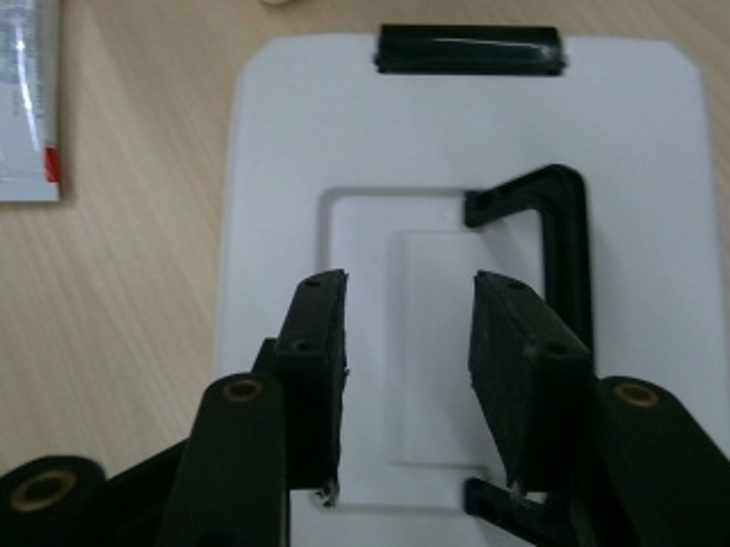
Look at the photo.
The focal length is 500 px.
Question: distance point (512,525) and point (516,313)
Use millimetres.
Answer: It comes to 91 millimeters.

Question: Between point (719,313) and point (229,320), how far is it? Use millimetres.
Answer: Roughly 172 millimeters.

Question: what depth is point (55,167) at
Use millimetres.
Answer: Depth: 200 millimeters.

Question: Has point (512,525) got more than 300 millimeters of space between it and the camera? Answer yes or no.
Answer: no

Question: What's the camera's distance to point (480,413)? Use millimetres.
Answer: It's roughly 167 millimeters from the lens.

